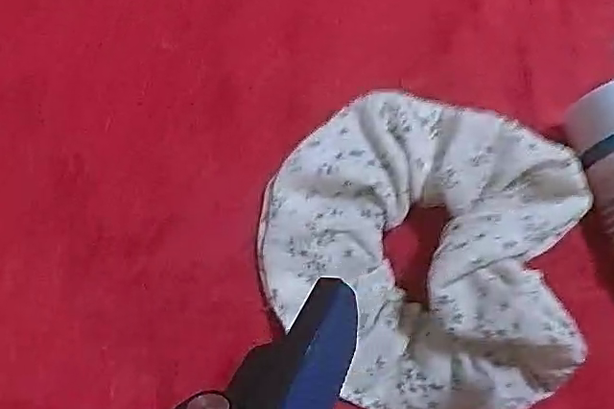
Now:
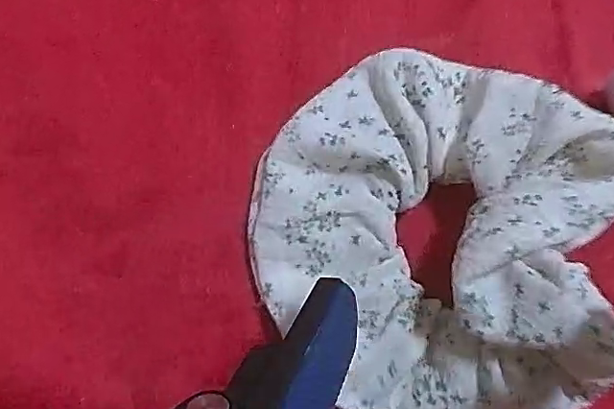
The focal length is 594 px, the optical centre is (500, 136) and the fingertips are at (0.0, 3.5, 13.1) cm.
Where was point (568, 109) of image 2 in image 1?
[525, 143]
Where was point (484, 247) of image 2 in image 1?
[454, 258]
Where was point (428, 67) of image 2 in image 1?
[408, 107]
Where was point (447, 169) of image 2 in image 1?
[424, 194]
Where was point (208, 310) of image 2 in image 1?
[219, 316]
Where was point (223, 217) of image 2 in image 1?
[234, 235]
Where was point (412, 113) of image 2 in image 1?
[395, 147]
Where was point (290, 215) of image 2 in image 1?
[293, 232]
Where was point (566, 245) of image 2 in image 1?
[523, 255]
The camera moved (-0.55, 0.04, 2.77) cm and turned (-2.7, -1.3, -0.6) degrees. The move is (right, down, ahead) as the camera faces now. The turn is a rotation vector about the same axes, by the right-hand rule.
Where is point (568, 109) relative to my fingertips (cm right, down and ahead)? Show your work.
Match in image 1: (525, 143)
Lens distortion: small
Corrected for the turn = (525, 143) rotated by (2.7, 1.3, 0.6) degrees = (539, 115)
Parallax in x = 539 - 568 = -29 px
Pixels from centre = 539 - 500 = 39 px
Depth = (focal length × move right - pixels from centre × move ahead) / parallax = (594 × (-0.55) - 39 × 2.77) / (-29) = (-326.7 - 108.03) / (-29) = -434.73 / (-29) = 15.0 cm
Right of the camera = (x - centre x) × depth / focal length = (568 - 500) × 15.0 / 594 = 1.7 cm
Down from the camera = (y - centre y) × depth / focal length = (109 - 136) × 15.0 / 594 = -0.7 cm
Offset = (right, down, depth) - fingertips = (1.7, -0.7, 15.0) - (0.0, 3.5, 13.1) = (1.7, -4.2, 1.9) cm
Would the fingertips close on that exact spot? no
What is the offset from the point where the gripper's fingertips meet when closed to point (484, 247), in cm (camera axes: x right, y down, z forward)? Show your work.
Match in image 1: (454, 258)
Lens distortion: small
Corrected for the turn = (454, 258) rotated by (2.7, 1.3, 0.6) degrees = (467, 229)
Parallax in y = 229 - 247 = -18 px
Pixels from centre = 229 - 136 = 93 px
Depth = (focal length × move down - pixels from centre × move ahead) / parallax = (594 × 0.04 - 93 × 2.77) / (-18) = (23.76 - 257.61) / (-18) = -233.85 / (-18) = 13.0 cm
Right of the camera = (x - centre x) × depth / focal length = (484 - 500) × 13.0 / 594 = -0.4 cm
Down from the camera = (y - centre y) × depth / focal length = (247 - 136) × 13.0 / 594 = 2.4 cm
Offset = (right, down, depth) - fingertips = (-0.4, 2.4, 13.0) - (0.0, 3.5, 13.1) = (-0.4, -1.1, -0.1) cm
Would the fingertips close on that exact spot? maybe
